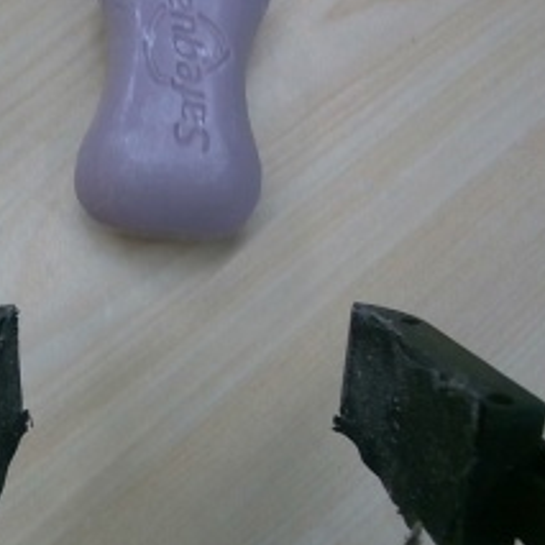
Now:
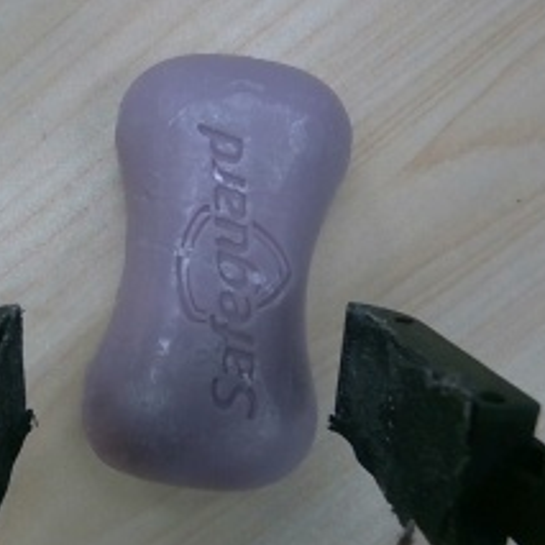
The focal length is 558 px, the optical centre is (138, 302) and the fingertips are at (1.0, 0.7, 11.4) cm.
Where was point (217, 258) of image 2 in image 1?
[173, 39]
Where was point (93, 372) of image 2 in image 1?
[83, 142]
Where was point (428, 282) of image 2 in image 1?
[348, 100]
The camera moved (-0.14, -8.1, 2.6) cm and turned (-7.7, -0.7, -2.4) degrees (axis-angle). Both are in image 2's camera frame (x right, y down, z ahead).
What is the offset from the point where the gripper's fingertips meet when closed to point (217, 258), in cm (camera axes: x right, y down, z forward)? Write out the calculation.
In image 1: (173, 39)
Lens distortion: small
With the camera's turn undone = (173, 39) rotated by (7.7, 0.7, 2.4) degrees = (196, -58)
Disparity in y = -58 - 258 = -316 px
Pixels from centre = -58 - 302 = -360 px
Depth = (focal length * move down - pixels from centre * move ahead) / disparity = (558 * (-8.1) - (-360) * 2.6) / (-316) = (-4519.8 - (-936)) / (-316) = -3583.8 / (-316) = 11.3 cm
Right of the camera = (x - centre x) * depth / focal length = (217 - 138) * 11.3 / 558 = 1.6 cm
Down from the camera = (y - centre y) * depth / focal length = (258 - 302) * 11.3 / 558 = -0.9 cm
From the fingertips = (right, down, depth) - fingertips = (1.6, -0.9, 11.3) - (1.0, 0.7, 11.4) = (0.6, -1.6, -0.1) cm
If I closed now, would that point be between the fingertips? maybe
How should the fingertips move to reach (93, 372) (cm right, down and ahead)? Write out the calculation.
In image 1: (83, 142)
Lens distortion: small
With the camera's turn undone = (83, 142) rotated by (7.7, 0.7, 2.4) degrees = (96, 55)
Disparity in y = 55 - 372 = -317 px
Pixels from centre = 55 - 302 = -247 px
Depth = (focal length * move down - pixels from centre * move ahead) / disparity = (558 * (-8.1) - (-247) * 2.6) / (-317) = (-4519.8 - (-642.2)) / (-317) = -3877.6 / (-317) = 12.2 cm
Right of the camera = (x - centre x) * depth / focal length = (93 - 138) * 12.2 / 558 = -1.0 cm
Down from the camera = (y - centre y) * depth / focal length = (372 - 302) * 12.2 / 558 = 1.5 cm
From the fingertips = (right, down, depth) - fingertips = (-1.0, 1.5, 12.2) - (1.0, 0.7, 11.4) = (-2.0, 0.8, 0.8) cm
If I closed now, would that point be between the fingertips? maybe
